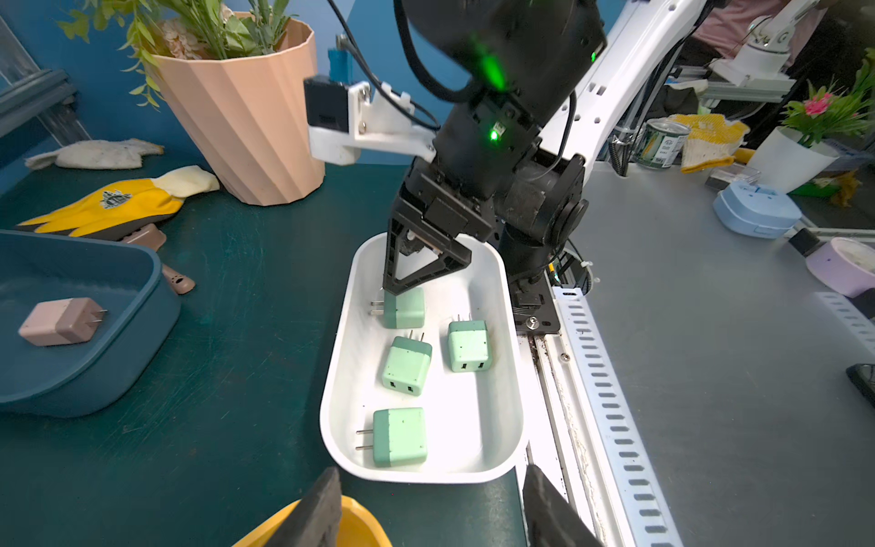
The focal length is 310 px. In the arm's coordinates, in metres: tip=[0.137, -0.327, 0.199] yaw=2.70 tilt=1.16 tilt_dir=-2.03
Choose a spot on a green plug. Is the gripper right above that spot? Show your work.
Green plug: pixel (466, 333)
Where the gripper would land: (422, 524)
Offset right in the image ≈ 0.041 m
Offset up in the image ≈ 0.145 m
Image right, in the arm's axes = (cos(yaw), sin(yaw)) = (cos(2.70), sin(2.70)) = (-0.904, 0.427)
Image up, in the arm's axes = (-sin(yaw), cos(yaw)) = (-0.427, -0.904)
Move = offset right * image right + offset up * image up = 0.041 * (-0.904, 0.427) + 0.145 * (-0.427, -0.904) = (-0.099, -0.114) m
Target = tip + move = (0.137, -0.327) + (-0.099, -0.114) = (0.038, -0.441) m
Distance to move = sqrt((-0.099)^2 + (-0.114)^2) = 0.151 m
Lined up (within 0.02 m)? 0.151 >= 0.02, so no
